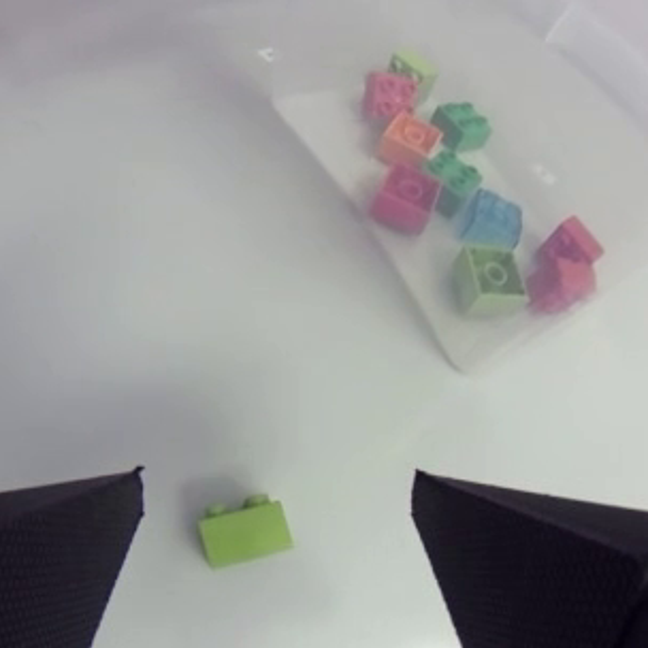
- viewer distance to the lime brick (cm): 16.8
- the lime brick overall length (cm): 3.2
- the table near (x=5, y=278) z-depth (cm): 23.0
